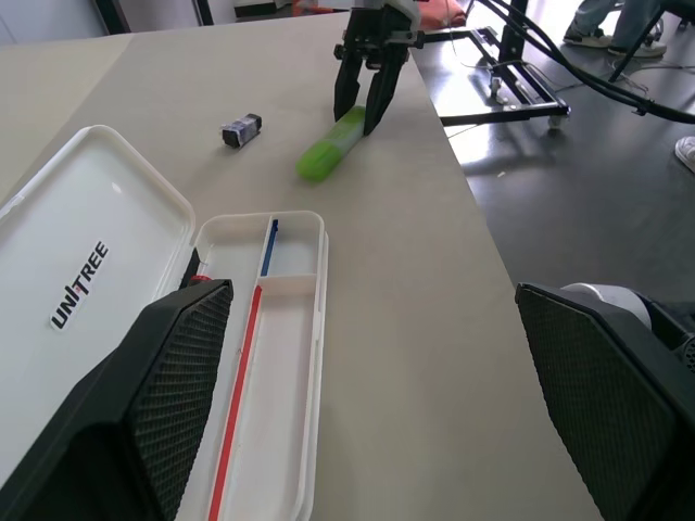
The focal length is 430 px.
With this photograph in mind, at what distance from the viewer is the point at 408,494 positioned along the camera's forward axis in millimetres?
182

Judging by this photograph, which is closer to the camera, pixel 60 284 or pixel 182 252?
pixel 60 284

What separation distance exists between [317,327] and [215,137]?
0.850 ft

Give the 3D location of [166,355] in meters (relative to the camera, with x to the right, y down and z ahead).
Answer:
(-0.028, 0.015, 0.066)

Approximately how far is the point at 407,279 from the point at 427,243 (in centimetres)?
3.6

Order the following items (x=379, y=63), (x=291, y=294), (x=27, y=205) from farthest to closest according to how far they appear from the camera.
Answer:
(x=379, y=63)
(x=291, y=294)
(x=27, y=205)

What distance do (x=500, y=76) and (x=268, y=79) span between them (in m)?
1.476

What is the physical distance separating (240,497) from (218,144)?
308 mm

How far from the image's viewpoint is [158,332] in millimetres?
69

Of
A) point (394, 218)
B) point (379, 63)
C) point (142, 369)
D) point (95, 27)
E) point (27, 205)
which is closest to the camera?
point (142, 369)

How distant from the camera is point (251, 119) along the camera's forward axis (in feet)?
1.284

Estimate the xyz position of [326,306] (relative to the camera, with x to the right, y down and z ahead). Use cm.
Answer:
(-1.1, 2.7, 25.7)

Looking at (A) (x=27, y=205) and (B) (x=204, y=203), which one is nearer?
(A) (x=27, y=205)

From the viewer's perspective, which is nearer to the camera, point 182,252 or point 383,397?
point 383,397

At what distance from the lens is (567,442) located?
0.262 ft

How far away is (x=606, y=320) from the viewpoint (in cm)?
7.1

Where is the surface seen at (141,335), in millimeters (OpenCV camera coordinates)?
(-33, 12, 69)

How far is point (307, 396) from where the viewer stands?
19.8 cm

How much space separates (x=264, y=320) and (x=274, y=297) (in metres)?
0.017

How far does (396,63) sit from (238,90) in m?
0.194

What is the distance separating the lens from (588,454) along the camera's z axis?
0.239ft

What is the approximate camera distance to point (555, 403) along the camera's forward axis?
8.4cm

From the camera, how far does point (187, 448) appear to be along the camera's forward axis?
0.074 m
